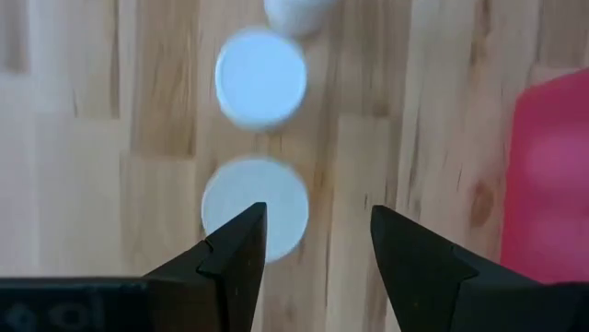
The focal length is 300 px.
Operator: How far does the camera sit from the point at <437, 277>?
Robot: Around 7 centimetres
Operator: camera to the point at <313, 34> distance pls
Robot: Around 18 centimetres
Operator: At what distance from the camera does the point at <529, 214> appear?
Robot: Around 19 centimetres
